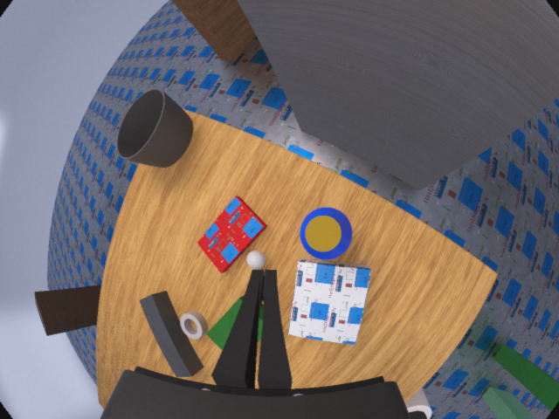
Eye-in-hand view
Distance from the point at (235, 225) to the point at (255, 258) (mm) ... 61
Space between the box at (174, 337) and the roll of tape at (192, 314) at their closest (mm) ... 17
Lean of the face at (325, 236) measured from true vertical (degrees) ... 90
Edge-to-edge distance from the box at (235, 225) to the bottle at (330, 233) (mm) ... 66
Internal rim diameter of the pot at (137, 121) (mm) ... 142
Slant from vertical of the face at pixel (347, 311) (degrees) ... 90
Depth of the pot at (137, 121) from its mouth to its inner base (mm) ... 90
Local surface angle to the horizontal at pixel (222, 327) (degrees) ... 0
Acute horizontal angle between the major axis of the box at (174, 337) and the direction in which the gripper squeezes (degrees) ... 64
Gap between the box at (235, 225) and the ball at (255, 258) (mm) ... 11
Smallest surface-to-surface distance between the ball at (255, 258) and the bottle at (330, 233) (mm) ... 72
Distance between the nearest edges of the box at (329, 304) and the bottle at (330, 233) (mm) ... 12
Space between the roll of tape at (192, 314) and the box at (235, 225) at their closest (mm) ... 104
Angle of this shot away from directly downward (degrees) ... 17
